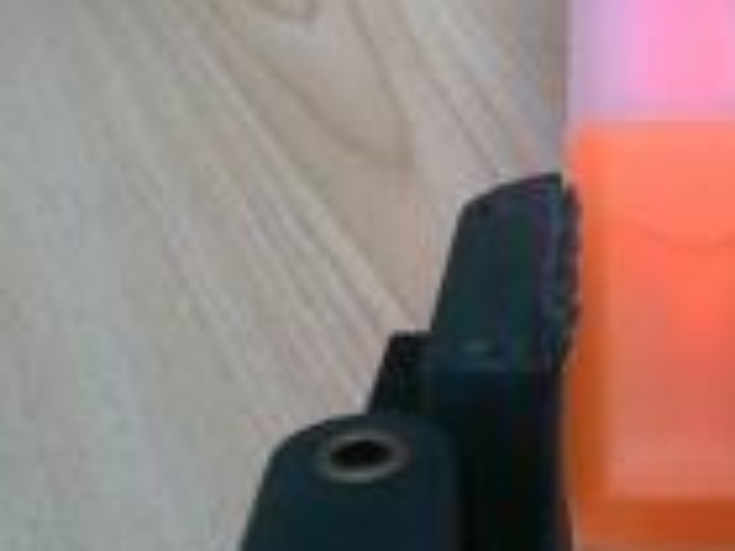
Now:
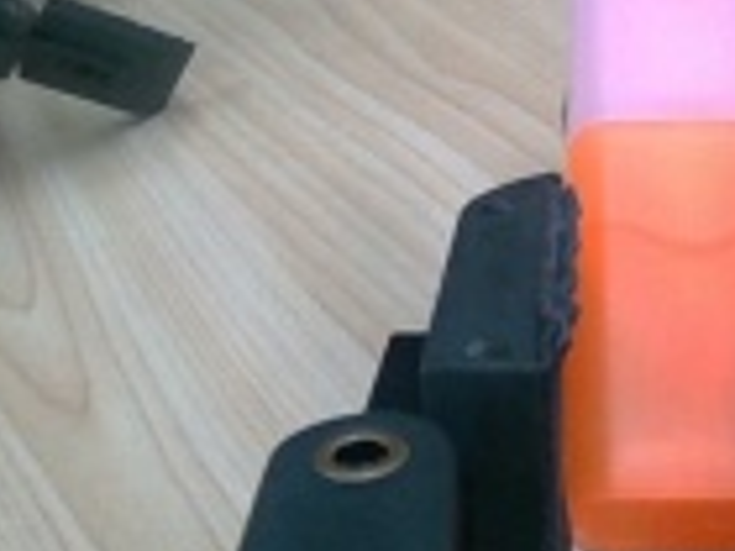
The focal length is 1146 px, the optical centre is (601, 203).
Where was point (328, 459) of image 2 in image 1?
on the gripper
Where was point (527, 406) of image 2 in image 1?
on the gripper
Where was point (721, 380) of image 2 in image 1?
moved
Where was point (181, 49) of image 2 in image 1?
out of view
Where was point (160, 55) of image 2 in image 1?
out of view
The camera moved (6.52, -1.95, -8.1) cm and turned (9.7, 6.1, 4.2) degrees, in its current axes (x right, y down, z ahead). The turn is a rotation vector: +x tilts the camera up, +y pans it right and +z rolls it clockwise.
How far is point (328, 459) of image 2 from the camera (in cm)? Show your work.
Same point in image 1: it moves with the camera, so can't triangulate
Depth by eye ≈ 6.9 cm
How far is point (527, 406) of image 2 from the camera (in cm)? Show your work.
Same point in image 1: it moves with the camera, so can't triangulate
Depth by eye ≈ 7.4 cm
